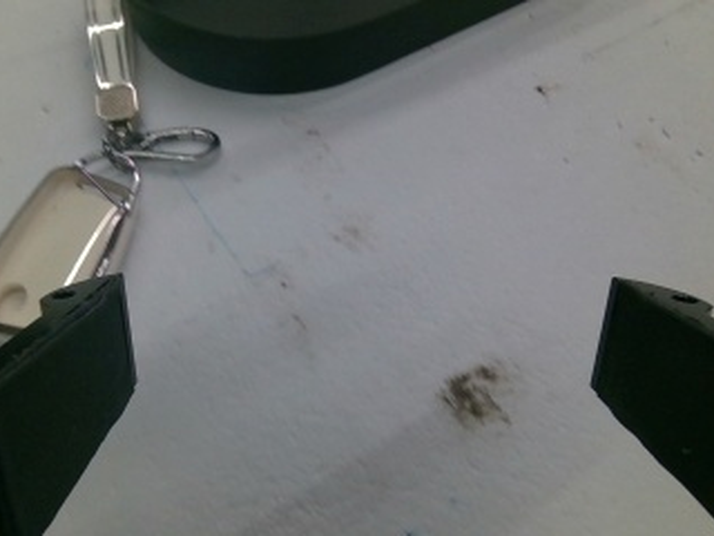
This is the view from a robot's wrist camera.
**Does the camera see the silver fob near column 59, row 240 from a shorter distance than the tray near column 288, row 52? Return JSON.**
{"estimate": true}

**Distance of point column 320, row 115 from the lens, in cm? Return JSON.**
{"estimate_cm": 22.0}

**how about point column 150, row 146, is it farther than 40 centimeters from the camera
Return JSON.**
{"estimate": false}

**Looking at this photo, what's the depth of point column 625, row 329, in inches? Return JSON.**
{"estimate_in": 3.7}

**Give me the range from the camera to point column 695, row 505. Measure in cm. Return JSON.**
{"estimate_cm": 15.7}

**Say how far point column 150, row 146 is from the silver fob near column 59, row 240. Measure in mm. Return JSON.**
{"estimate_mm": 58}

